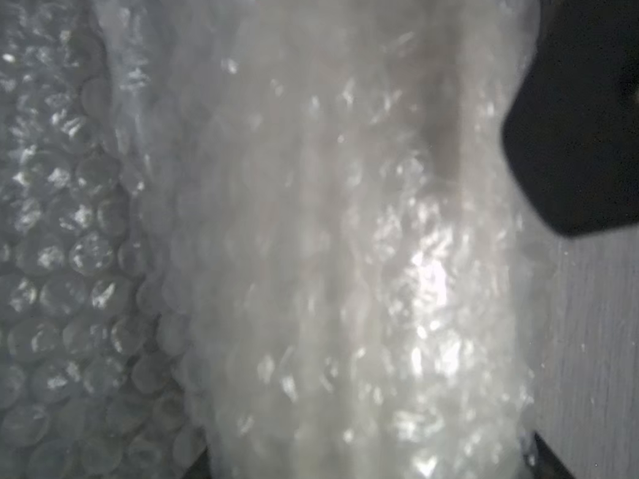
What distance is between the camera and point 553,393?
0.12 metres

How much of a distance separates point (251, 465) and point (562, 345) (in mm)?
98

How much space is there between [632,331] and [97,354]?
0.15 m

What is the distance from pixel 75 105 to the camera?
0.10m

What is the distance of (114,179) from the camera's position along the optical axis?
10.4 centimetres

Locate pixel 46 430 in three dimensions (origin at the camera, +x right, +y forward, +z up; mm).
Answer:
(-64, 108, -43)

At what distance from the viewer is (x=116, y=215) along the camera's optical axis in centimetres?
10.5

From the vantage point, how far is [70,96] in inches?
3.97

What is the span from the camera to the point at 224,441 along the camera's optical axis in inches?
3.11

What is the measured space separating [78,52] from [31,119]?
0.02m

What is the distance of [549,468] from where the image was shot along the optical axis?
0.08 meters

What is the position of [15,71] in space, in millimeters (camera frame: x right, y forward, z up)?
(-68, 100, 36)

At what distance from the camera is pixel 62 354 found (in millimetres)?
106

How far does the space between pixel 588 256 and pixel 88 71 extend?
14.5 cm

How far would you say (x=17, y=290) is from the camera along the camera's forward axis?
10.3cm

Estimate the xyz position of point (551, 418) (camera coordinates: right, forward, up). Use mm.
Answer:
(72, 122, -52)
